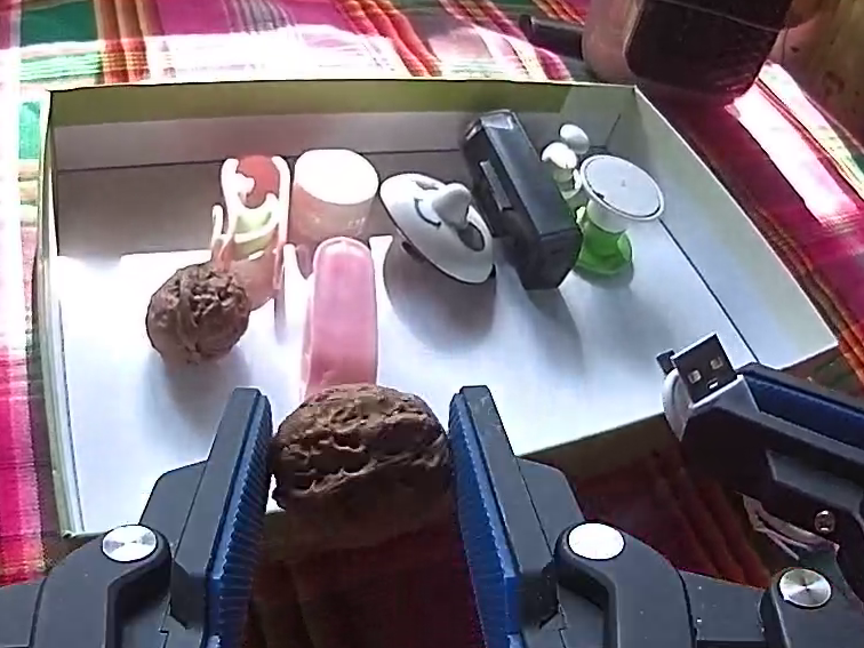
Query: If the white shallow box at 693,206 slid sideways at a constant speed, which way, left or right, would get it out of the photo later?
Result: Left
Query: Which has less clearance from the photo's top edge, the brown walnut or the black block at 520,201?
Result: The black block
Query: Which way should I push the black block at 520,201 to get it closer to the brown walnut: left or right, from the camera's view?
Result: Left
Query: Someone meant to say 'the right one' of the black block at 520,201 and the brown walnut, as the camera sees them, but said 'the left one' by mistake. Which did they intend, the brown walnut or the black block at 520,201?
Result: The black block
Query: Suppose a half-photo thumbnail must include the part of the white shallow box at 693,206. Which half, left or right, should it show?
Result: Right
